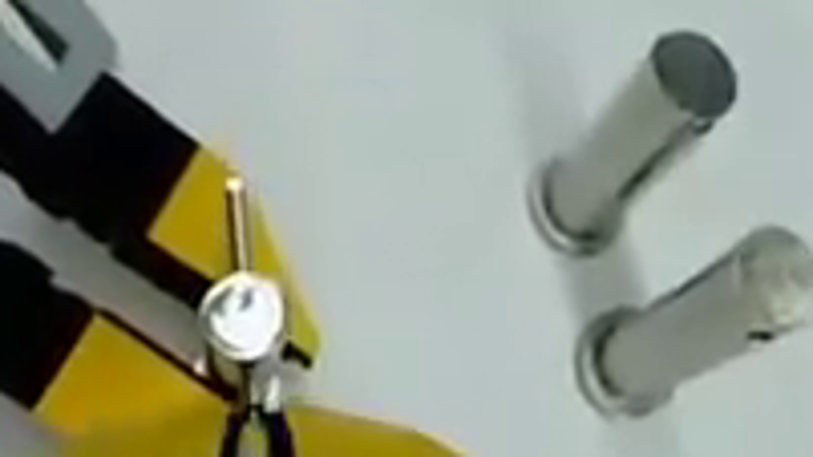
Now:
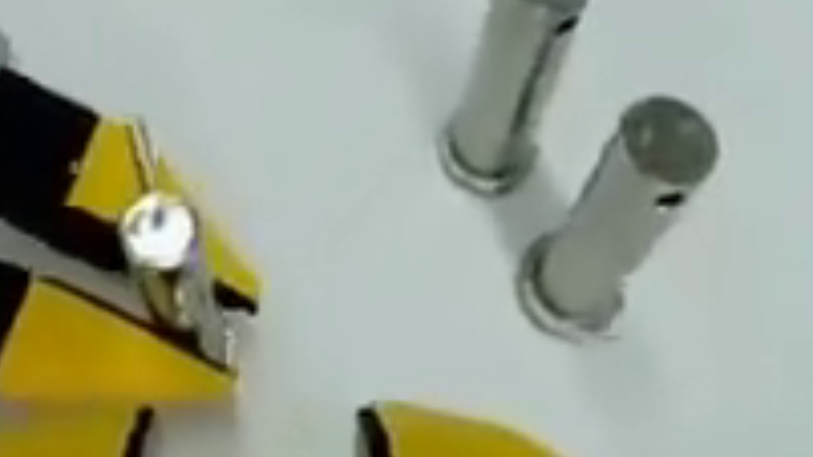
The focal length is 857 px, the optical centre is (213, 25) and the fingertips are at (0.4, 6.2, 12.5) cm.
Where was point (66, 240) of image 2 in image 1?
[136, 262]
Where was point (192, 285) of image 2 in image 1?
[266, 367]
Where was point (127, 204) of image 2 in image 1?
[215, 269]
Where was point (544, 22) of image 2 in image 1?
[683, 122]
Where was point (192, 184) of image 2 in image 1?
[278, 232]
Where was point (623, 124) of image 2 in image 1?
[738, 248]
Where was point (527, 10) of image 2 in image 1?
[670, 107]
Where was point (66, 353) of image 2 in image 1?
[120, 392]
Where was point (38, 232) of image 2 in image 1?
[108, 243]
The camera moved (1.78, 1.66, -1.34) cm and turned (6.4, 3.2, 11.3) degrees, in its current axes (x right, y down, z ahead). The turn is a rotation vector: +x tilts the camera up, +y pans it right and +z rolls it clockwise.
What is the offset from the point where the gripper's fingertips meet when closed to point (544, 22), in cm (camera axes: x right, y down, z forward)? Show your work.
Match in image 1: (683, 122)
Lens distortion: too large to triangulate
Estimated depth ≈ 15.5 cm
Right of the camera ≈ 6.3 cm
Down from the camera ≈ -0.1 cm
Offset = (right, down, depth) - fingertips = (6.3, -0.1, 15.5) - (0.4, 6.2, 12.5) = (5.9, -6.3, 3.0) cm
Between the fingers? no
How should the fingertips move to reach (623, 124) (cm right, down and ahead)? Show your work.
Match in image 1: (738, 248)
Lens distortion: too large to triangulate
Estimated depth ≈ 13.6 cm
Right of the camera ≈ 7.1 cm
Down from the camera ≈ 1.7 cm
Offset = (right, down, depth) - fingertips = (7.1, 1.7, 13.6) - (0.4, 6.2, 12.5) = (6.7, -4.5, 1.1) cm
Between the fingers? no
